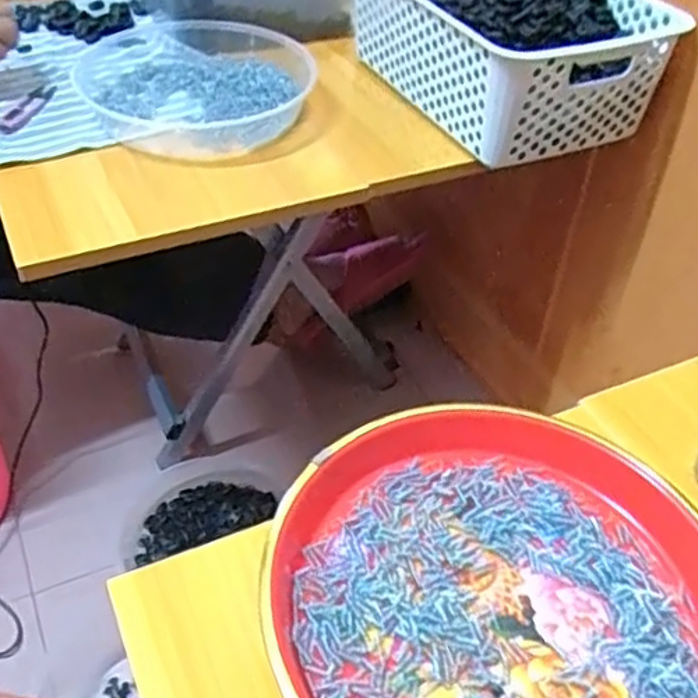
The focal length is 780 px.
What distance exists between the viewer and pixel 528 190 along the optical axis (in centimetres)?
110.2

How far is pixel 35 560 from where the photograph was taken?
94.4 centimetres

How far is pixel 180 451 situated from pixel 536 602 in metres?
0.74

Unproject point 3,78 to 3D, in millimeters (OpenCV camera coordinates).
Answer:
(-364, -285, 802)

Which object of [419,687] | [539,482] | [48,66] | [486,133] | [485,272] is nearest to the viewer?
[419,687]

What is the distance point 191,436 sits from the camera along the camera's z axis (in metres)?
1.06

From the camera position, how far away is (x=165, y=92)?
83.2 centimetres

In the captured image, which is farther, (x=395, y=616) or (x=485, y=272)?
(x=485, y=272)

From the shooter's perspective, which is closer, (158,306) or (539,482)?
(539,482)

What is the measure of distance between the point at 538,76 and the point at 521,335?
56.4cm

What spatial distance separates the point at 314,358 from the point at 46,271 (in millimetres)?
587

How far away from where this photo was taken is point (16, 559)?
94.5 centimetres

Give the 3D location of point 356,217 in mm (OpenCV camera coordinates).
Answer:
(11, -194, 1145)

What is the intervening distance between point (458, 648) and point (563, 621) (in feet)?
0.19

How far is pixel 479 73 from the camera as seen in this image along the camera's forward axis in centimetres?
73.4

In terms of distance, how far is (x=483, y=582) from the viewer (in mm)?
394

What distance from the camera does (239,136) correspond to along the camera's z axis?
2.439ft

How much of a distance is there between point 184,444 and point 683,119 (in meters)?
0.72

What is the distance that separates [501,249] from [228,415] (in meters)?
0.47

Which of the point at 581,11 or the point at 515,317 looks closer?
the point at 581,11

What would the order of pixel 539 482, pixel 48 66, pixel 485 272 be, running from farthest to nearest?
pixel 485 272 → pixel 48 66 → pixel 539 482

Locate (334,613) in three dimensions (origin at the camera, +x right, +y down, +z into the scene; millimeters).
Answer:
(-7, 126, 372)

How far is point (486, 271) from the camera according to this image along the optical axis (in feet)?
3.92
